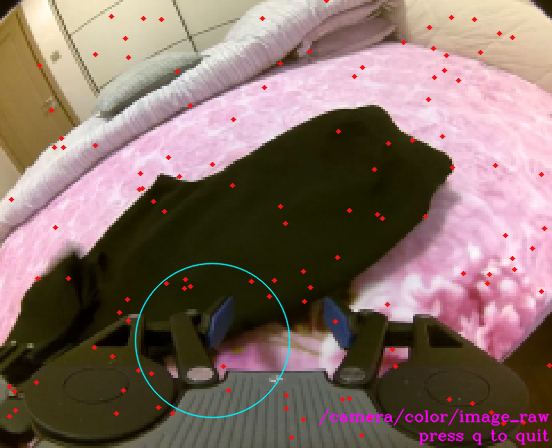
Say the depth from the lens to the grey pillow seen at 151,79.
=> 65.3 centimetres
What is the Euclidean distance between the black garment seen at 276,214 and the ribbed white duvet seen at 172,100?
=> 63.2 centimetres
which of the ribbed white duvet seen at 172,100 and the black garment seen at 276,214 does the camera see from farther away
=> the ribbed white duvet
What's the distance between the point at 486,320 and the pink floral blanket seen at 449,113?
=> 33.7 centimetres
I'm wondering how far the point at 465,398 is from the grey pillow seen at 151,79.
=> 94.6 centimetres
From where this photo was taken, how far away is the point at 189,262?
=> 23.8 centimetres
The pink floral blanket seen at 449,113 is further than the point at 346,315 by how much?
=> 21.0 centimetres
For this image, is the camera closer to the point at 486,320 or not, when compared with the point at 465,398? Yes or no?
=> no
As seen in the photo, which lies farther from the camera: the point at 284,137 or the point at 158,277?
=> the point at 284,137
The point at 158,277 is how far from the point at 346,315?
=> 20.4 centimetres
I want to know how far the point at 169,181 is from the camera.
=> 33.6 centimetres
